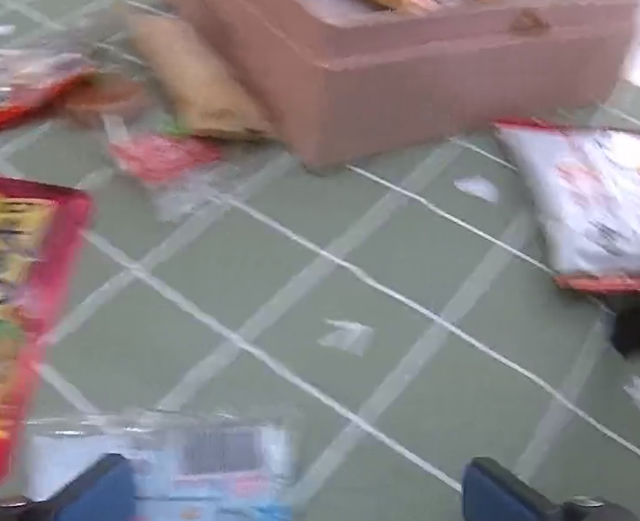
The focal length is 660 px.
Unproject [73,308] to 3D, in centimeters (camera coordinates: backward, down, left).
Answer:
(-21.7, 1.6, 8.5)

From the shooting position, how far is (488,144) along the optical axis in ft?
0.993

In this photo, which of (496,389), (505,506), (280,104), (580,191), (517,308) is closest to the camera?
(505,506)

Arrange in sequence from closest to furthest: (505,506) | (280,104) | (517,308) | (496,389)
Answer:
(505,506), (496,389), (517,308), (280,104)

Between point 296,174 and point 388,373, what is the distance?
0.339 feet

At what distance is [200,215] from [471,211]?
4.33 inches

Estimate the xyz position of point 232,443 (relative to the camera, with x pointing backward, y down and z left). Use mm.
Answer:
(-175, 50, 24)

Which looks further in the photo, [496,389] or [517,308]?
[517,308]

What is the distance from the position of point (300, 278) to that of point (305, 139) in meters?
0.068

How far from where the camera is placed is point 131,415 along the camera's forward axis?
19.1cm

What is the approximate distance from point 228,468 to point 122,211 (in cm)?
12.5

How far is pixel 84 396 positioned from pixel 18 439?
0.025m

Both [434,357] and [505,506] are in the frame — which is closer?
[505,506]

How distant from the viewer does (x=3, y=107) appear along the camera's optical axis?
0.282 m

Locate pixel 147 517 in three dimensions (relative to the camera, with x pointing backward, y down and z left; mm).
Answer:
(-156, 65, 44)

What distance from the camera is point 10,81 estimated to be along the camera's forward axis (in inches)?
11.31

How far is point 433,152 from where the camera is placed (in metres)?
0.294

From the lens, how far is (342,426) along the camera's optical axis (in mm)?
194

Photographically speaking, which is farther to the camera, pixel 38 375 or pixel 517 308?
pixel 517 308

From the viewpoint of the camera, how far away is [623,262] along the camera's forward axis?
233 mm

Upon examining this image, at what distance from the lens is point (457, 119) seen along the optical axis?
0.298 m

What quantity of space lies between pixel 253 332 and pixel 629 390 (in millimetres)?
134

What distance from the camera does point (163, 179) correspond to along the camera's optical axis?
262 mm
